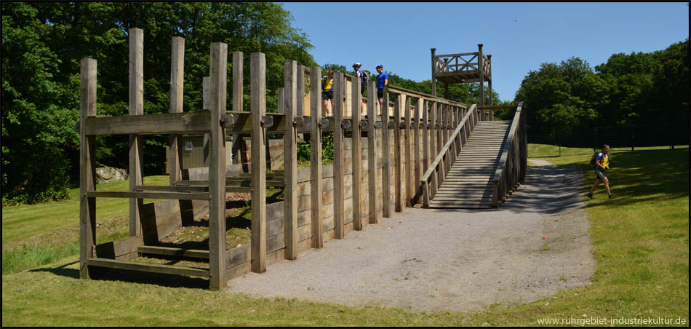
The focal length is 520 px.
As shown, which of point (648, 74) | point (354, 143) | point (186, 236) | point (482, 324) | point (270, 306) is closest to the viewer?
point (482, 324)

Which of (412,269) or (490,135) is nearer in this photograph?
(412,269)

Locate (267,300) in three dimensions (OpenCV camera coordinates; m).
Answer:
(-0.99, 1.73, 6.63)

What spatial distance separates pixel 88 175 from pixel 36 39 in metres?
18.4

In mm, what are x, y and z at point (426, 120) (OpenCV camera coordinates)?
(2605, -1414, 16797)

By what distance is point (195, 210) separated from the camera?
1055cm

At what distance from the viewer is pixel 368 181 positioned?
41.6 ft

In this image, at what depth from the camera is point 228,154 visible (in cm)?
2692

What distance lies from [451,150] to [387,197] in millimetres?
6855

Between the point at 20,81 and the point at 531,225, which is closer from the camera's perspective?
the point at 531,225

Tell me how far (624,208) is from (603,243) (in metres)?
3.91

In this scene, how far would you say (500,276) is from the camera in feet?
25.0

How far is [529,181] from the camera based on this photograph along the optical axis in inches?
846

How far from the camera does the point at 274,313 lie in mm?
6109

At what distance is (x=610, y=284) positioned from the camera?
21.7ft

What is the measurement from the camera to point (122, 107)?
31.4m

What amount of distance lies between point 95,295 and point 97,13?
88.9 feet

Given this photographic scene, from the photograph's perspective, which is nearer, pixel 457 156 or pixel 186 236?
pixel 186 236

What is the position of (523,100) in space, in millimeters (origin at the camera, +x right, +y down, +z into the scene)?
(22702, -8125, 66750)

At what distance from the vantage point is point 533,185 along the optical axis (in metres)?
20.3

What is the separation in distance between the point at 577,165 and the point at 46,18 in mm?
29749

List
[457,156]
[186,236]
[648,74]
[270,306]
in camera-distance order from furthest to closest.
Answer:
1. [648,74]
2. [457,156]
3. [186,236]
4. [270,306]

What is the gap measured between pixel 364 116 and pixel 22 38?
16.8 metres
